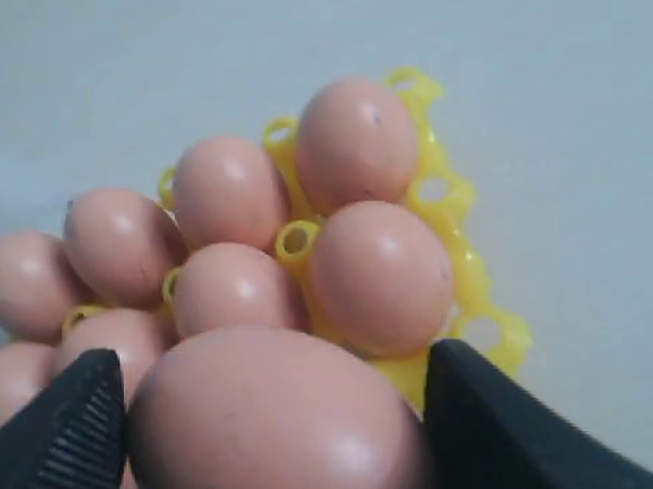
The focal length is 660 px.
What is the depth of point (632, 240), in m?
0.223
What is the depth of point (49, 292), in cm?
26.2
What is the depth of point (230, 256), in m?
0.208
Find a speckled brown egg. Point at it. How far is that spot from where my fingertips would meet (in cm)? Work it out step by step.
Where the fingertips would meet: at (273, 397), depth ≈ 12.0 cm
Speckled brown egg: at (379, 266), depth ≈ 18.1 cm
Forward = object depth - fingertip depth = 18.1 - 12.0 = 6.1 cm
Right of the fingertips ≈ 3.0 cm
Down from the fingertips ≈ -1.9 cm
Total distance = √(forward² + right² + down²) = √(6.1² + 3.0² + (-1.9)²) = 7.1 cm
